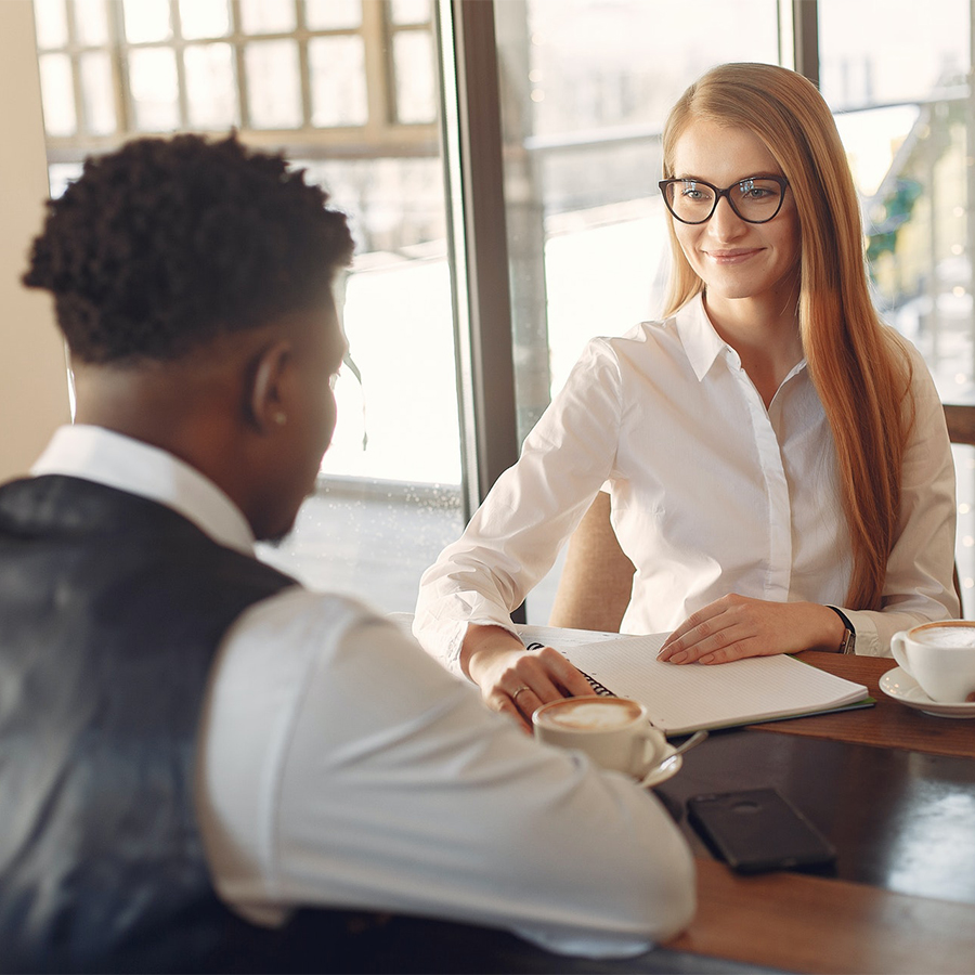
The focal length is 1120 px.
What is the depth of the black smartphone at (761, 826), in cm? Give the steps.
Opposite edges: (687, 802), (833, 869)
Real size parallel to the image plane ~ 12.9 cm
Apparent size = sqrt((833 - 687)**2 + (869 - 802)**2) = 161 px
Depth = focal length * real size / apparent size = 1120 * 12.9 / 161 = 89.7 cm
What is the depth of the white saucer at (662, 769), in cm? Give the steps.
Opposite edges: (644, 787), (681, 755)
Real size parallel to the image plane ~ 4.4 cm
Apparent size = sqrt((681 - 644)**2 + (787 - 755)**2) = 49 px
Depth = focal length * real size / apparent size = 1120 * 4.4 / 49 = 100.6 cm
